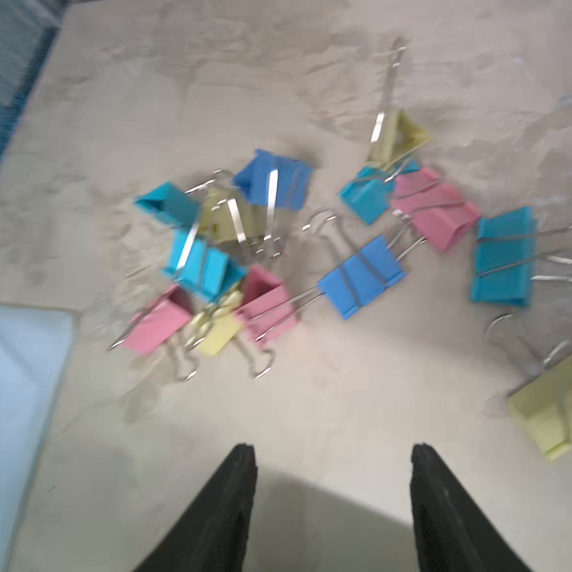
How far away from the viewer does the blue clip located at [294, 173] sit in centimetres? Round it.
Answer:
roughly 24 cm
Give the lateral move that would center the gripper on the blue clip located at [294, 173]. Answer in centimetres. Round it.
Answer:
left by 3 cm
